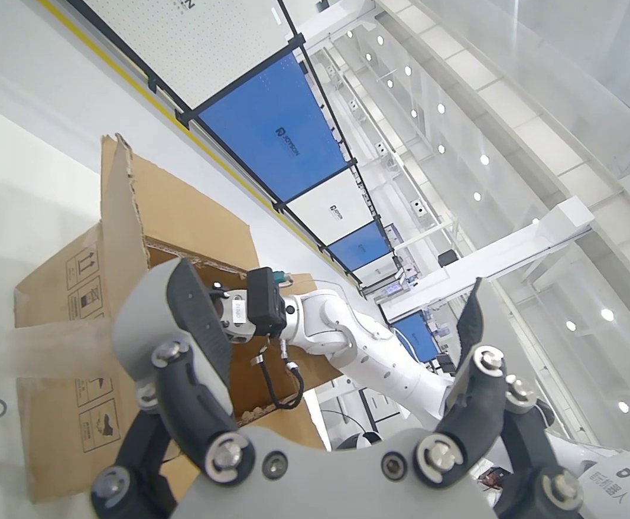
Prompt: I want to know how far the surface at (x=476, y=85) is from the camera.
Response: 466.1 centimetres or so.

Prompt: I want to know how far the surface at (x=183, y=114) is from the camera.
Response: 237.9 centimetres or so.

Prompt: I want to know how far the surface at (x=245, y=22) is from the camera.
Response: 197.2 centimetres or so.

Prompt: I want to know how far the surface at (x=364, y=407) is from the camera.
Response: 287.1 centimetres or so.

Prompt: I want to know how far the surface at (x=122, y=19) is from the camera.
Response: 177.0 centimetres or so.

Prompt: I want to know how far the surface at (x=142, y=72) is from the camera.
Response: 214.0 centimetres or so.

